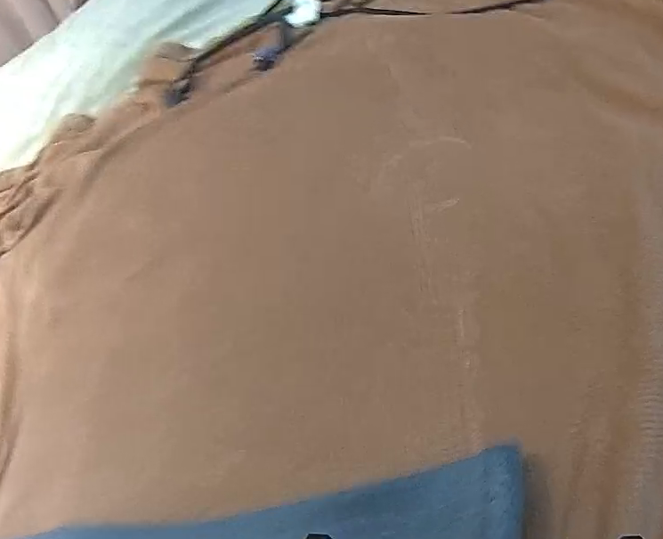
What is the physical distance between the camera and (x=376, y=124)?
27.4 cm

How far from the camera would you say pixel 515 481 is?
139mm

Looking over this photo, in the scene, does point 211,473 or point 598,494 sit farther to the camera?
point 211,473

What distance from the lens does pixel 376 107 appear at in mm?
284

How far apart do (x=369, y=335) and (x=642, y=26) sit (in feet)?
0.671

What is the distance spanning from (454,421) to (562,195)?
0.303 feet

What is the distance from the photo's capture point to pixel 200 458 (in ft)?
0.686

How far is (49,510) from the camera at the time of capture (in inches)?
9.80

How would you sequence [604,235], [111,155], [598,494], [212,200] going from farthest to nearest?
[111,155]
[212,200]
[604,235]
[598,494]

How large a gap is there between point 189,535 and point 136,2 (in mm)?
856

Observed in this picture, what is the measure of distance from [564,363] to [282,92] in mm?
254

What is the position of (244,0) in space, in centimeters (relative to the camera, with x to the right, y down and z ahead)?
(-14.0, -37.7, 73.0)

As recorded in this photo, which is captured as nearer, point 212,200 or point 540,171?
point 540,171

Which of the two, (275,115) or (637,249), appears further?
(275,115)

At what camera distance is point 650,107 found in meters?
0.203

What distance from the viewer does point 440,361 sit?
178mm

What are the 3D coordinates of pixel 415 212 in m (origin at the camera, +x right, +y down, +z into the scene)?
(0.032, -0.023, 0.224)

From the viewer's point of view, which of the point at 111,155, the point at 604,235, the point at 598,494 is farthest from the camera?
the point at 111,155

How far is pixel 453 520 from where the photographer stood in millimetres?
138

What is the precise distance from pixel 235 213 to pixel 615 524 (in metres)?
0.227

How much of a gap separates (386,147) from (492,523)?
176mm

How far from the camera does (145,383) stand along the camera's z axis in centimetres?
25.3

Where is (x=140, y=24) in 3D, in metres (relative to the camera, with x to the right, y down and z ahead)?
(-0.295, -0.368, 0.754)
